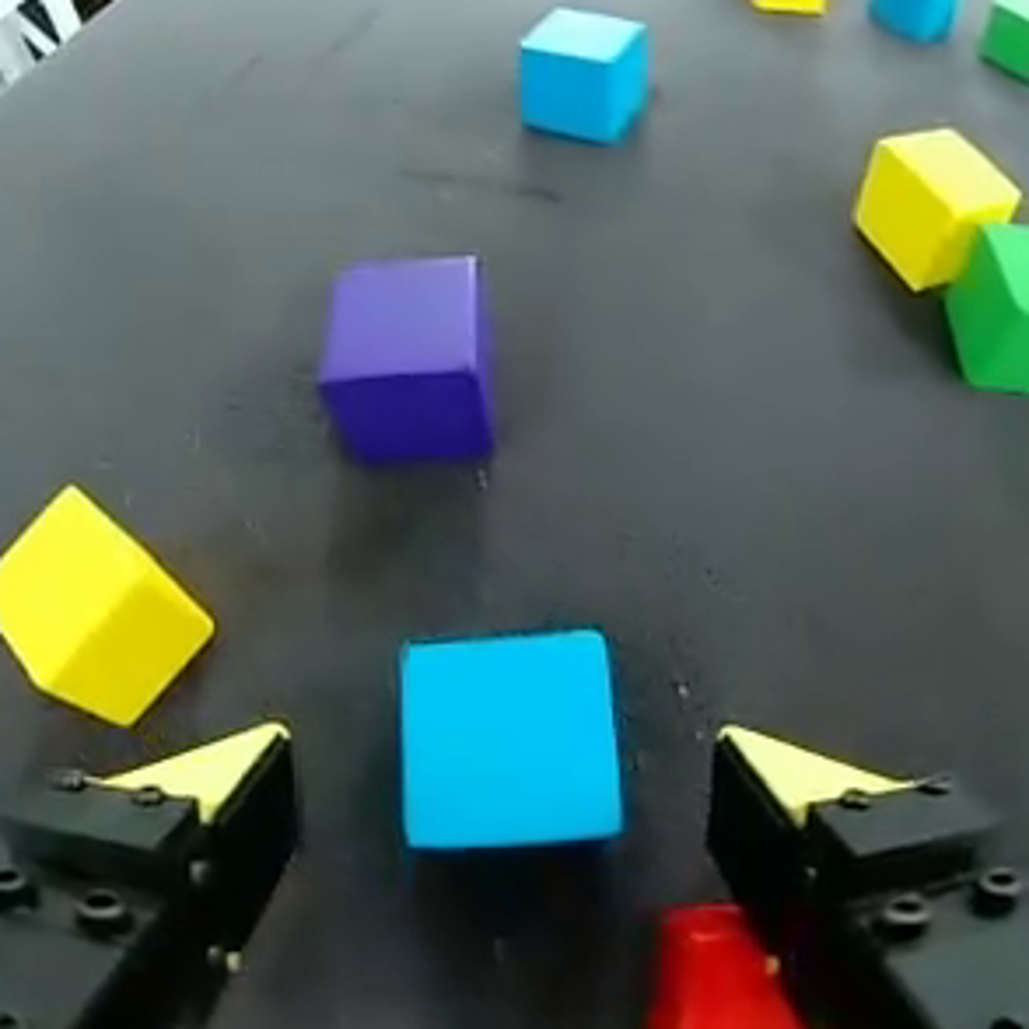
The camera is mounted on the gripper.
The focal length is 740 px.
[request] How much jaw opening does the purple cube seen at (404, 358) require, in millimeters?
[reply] approximately 32mm
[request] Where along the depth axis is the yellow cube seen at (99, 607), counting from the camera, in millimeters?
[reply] approximately 113mm
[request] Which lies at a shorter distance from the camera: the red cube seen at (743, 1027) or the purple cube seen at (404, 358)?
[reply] the red cube
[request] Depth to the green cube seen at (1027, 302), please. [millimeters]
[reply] approximately 130mm
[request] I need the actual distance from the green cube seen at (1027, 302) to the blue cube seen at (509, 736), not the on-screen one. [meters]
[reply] approximately 0.140m
